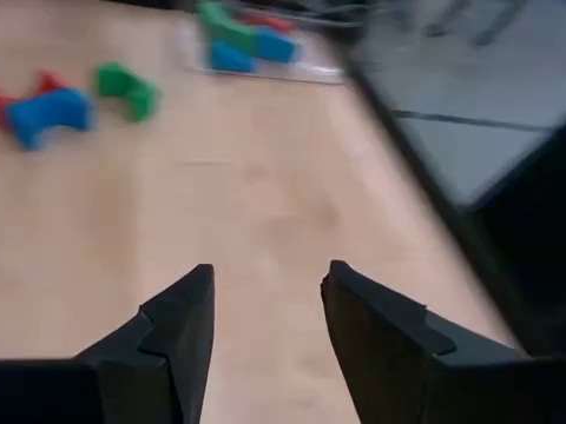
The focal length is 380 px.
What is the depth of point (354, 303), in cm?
8.4
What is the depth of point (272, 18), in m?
0.530
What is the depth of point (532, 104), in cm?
280.5
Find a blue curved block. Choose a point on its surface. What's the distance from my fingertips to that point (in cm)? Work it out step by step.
Where the fingertips would meet: at (271, 278), depth ≈ 10.9 cm
Blue curved block: at (57, 107), depth ≈ 33.0 cm
Forward = object depth - fingertip depth = 33.0 - 10.9 = 22.1 cm
Right of the fingertips ≈ -16.4 cm
Down from the fingertips ≈ -11.0 cm
Straight-line distance = √(forward² + right² + down²) = √(22.1² + (-16.4)² + (-11.0)²) = 29.6 cm
